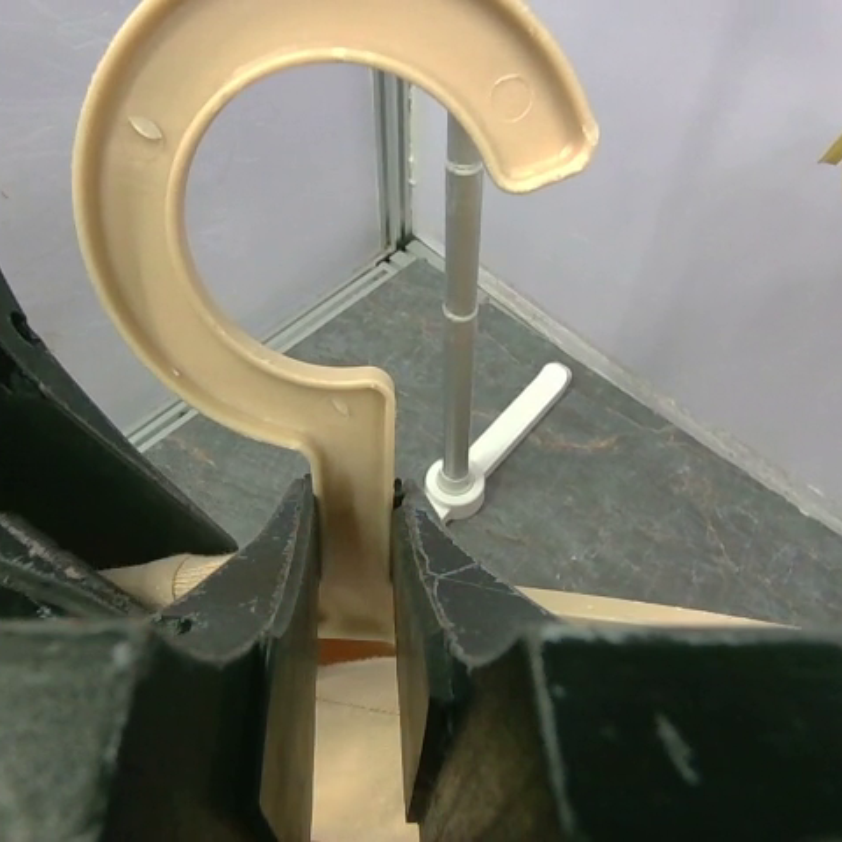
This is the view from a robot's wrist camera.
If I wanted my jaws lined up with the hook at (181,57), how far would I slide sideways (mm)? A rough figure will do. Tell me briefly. Should be 24 mm to the left.
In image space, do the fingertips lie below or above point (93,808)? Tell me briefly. The fingertips appear above point (93,808) in the photo.
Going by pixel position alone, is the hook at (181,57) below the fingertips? No.
